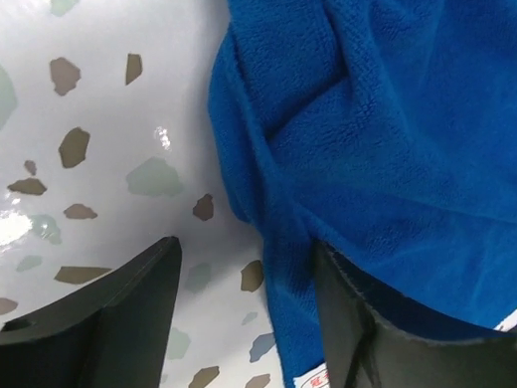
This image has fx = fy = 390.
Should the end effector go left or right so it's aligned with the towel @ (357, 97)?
Right!
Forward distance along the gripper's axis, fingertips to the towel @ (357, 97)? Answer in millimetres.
16 millimetres.
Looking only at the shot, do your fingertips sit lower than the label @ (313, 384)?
No.
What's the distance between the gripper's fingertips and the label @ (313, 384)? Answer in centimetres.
It measures 11.4 centimetres.
